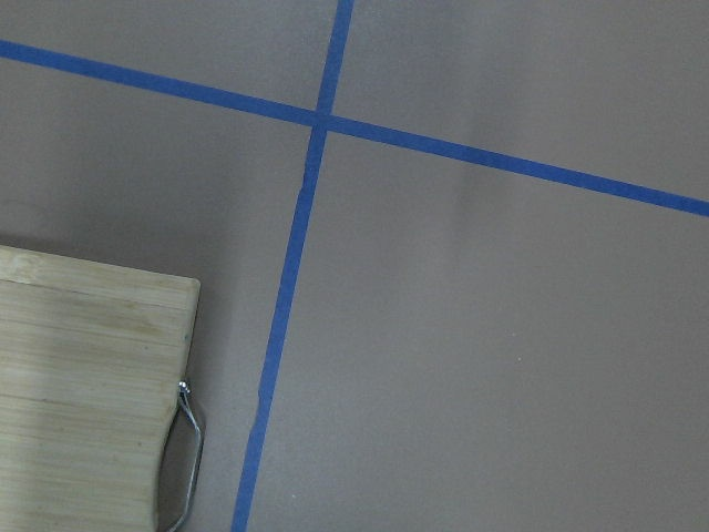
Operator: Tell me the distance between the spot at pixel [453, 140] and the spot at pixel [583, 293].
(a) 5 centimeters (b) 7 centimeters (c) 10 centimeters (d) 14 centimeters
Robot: (d)
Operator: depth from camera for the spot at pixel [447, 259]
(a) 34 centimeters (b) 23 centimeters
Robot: (a)
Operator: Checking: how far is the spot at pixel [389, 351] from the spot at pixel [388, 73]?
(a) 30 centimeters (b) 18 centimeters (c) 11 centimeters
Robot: (b)
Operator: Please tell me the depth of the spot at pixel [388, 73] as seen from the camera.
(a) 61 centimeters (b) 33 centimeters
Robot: (b)
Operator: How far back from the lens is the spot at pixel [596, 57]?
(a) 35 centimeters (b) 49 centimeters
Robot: (a)
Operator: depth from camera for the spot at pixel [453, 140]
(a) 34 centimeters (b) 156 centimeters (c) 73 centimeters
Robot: (a)
